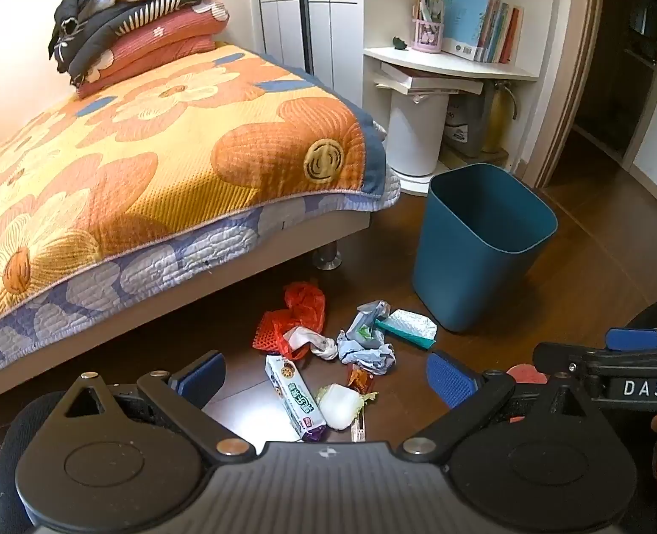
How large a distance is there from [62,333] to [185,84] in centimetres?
66.4

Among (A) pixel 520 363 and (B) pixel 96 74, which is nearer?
(A) pixel 520 363

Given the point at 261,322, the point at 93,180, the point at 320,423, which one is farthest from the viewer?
the point at 261,322

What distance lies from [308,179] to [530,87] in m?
0.913

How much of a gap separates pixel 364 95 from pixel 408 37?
0.244 metres

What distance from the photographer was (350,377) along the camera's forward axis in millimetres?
587

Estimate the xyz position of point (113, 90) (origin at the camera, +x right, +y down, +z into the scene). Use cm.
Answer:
(-78.6, -65.8, 81.7)

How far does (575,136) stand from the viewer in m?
1.414

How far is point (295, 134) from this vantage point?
0.441 m

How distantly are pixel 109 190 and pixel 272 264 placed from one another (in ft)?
1.050

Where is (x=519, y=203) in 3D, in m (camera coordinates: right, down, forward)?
(0.398, -0.136, 0.559)

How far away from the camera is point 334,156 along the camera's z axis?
47.3 cm

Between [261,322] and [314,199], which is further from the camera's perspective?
[261,322]

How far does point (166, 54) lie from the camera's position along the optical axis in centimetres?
91.5

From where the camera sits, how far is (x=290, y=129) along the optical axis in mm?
445

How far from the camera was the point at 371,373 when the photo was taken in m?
0.599

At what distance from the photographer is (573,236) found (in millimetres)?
835

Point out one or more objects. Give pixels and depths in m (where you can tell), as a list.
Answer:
- biscuit packet [293,396]: 0.526 m
- white vegetable scrap [339,405]: 0.545 m
- red net bag [294,319]
- teal-and-white packet [409,328]: 0.654 m
- crumpled grey wrapper [366,340]: 0.619 m
- bed [160,164]: 0.400 m
